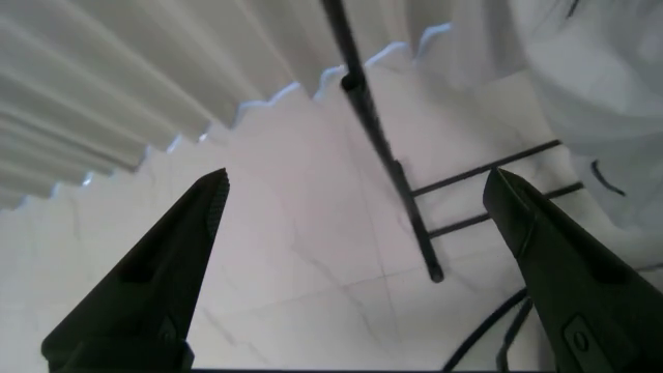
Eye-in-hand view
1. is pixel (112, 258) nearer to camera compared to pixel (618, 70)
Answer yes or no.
no
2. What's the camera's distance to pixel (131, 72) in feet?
3.6 feet
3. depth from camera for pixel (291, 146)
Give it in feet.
4.3 feet
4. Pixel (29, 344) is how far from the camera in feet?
4.6 feet
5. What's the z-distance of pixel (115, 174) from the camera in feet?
5.2 feet
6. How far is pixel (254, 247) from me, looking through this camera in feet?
4.1 feet
